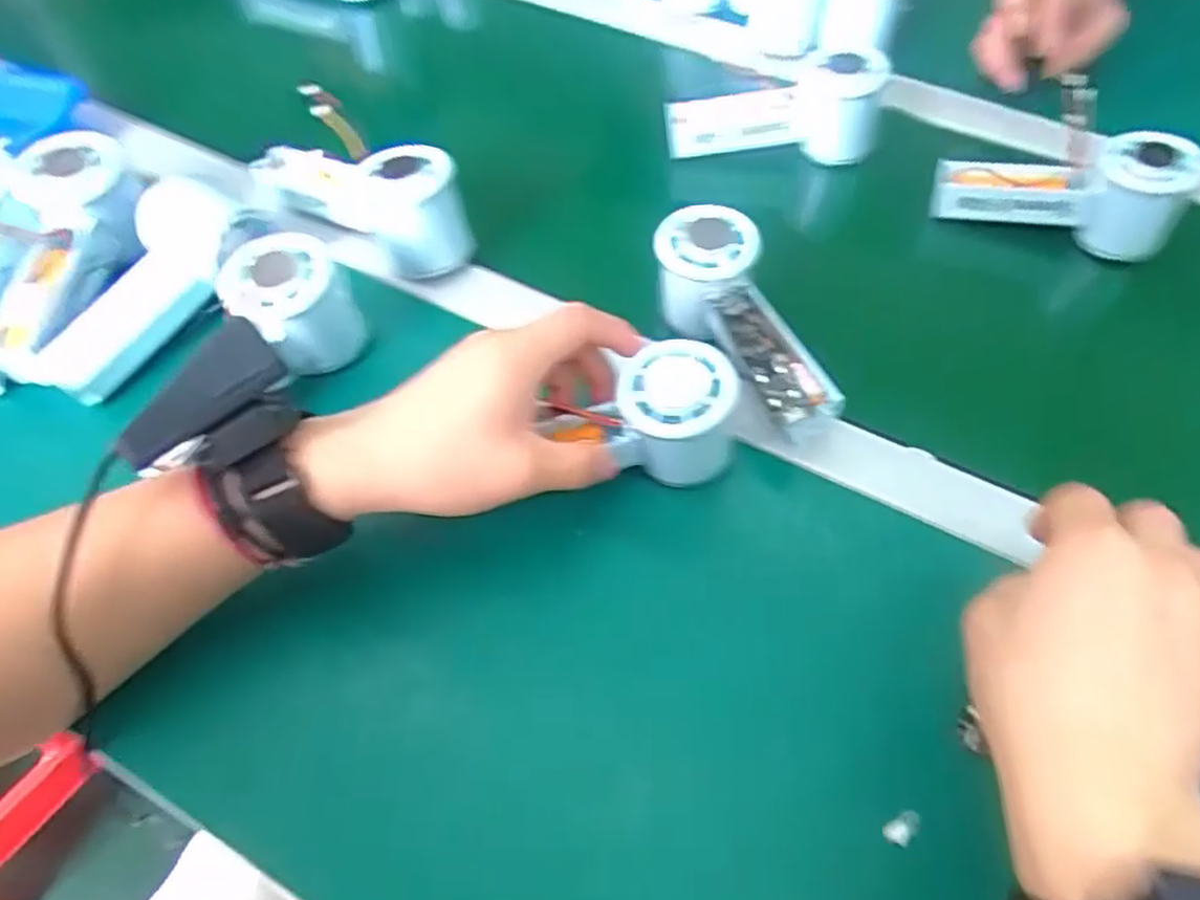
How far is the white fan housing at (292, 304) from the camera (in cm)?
41.6
